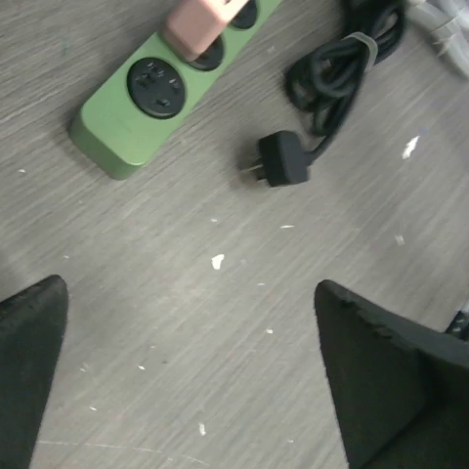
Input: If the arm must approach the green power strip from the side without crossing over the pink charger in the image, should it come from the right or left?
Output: left
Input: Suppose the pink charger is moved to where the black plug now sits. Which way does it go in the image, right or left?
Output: right
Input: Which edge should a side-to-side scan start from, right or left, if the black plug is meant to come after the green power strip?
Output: left
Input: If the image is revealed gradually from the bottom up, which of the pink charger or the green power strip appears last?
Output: the pink charger
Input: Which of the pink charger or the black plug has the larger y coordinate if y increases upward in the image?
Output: the pink charger
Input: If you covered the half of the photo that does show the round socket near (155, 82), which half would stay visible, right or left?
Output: right
